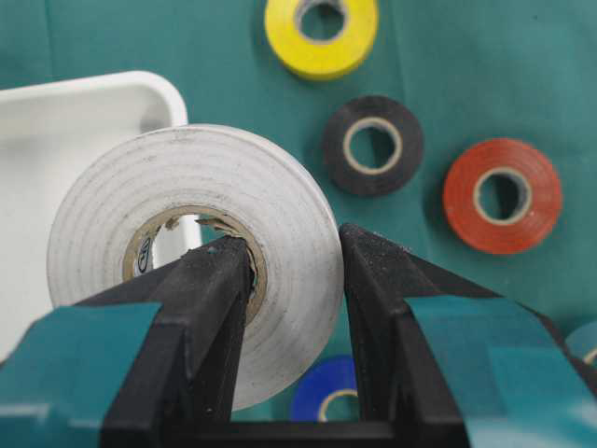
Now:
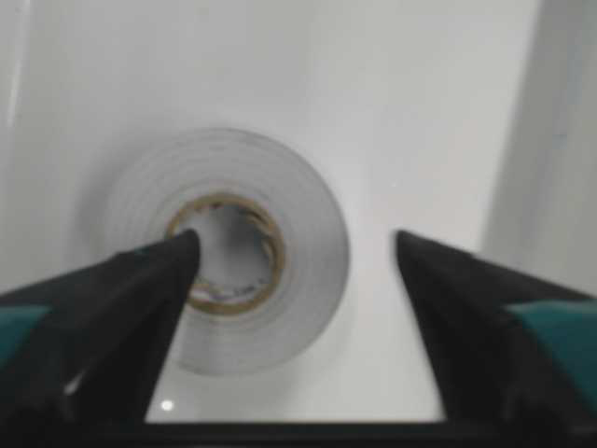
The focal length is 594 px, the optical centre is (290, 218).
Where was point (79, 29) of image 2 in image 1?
out of view
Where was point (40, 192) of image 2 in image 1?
out of view
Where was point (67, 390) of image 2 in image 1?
on the gripper
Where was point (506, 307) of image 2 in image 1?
on the gripper
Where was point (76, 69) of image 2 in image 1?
out of view
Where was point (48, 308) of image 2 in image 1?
on the gripper
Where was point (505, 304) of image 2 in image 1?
on the gripper
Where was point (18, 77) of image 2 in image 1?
out of view
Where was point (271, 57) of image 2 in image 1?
[44, 225]
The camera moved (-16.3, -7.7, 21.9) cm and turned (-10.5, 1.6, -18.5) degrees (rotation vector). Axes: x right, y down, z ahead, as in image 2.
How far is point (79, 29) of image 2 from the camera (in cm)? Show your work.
In image 1: out of view, so can't triangulate
Depth ~ 19.5 cm
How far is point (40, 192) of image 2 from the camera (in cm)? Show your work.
In image 1: out of view, so can't triangulate
Depth ~ 20.4 cm
